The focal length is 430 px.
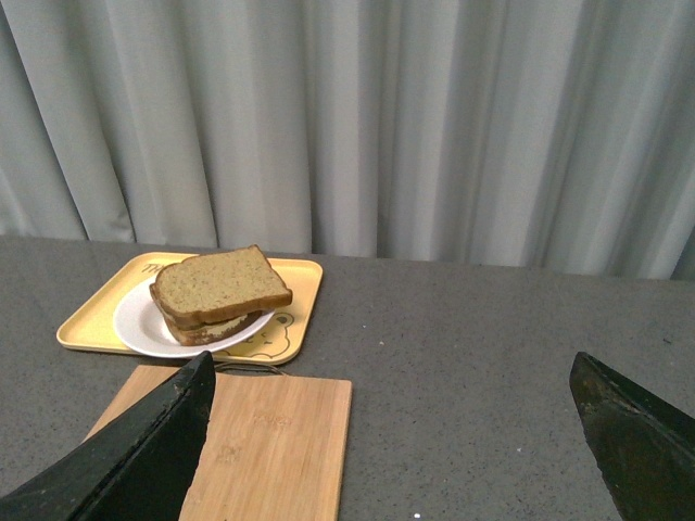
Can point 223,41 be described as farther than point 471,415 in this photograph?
Yes

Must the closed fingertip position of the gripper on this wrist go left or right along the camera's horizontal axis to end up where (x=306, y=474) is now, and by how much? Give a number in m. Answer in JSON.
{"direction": "left", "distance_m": 0.043}

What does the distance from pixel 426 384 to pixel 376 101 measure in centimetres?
39.0

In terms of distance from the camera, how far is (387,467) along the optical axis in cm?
38.5

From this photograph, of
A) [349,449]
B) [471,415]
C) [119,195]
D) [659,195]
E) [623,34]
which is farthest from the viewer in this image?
[119,195]

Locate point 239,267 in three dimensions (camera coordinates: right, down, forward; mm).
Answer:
(-135, 2, 539)

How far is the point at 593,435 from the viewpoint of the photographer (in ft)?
0.299

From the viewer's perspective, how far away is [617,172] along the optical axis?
1.996 ft

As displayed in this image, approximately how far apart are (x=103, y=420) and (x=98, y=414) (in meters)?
0.026

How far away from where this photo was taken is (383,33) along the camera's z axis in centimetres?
57.1

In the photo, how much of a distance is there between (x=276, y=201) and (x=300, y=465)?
0.412m

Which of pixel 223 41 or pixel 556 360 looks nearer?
pixel 556 360

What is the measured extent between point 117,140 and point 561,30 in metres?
0.646

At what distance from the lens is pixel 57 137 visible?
636mm

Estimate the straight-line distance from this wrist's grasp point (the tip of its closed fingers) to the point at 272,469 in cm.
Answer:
31.6

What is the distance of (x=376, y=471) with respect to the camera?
381 millimetres

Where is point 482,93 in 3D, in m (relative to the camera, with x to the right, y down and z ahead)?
(0.192, -0.245, 0.613)

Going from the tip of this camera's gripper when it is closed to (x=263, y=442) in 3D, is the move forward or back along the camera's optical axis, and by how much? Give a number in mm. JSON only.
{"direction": "forward", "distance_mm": 292}

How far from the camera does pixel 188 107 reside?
0.614 meters

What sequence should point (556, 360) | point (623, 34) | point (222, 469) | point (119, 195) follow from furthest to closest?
point (119, 195) > point (623, 34) > point (556, 360) > point (222, 469)

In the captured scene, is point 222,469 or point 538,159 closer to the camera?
point 222,469

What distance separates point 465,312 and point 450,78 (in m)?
0.314

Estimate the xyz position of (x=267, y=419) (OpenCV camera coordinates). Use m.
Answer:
(-0.077, 0.148, 0.415)

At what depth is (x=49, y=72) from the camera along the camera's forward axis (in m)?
0.585

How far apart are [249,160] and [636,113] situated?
535 millimetres

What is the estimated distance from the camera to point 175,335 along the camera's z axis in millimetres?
502

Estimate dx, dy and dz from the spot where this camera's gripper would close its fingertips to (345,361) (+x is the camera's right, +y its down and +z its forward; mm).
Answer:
(-10, 89, 402)
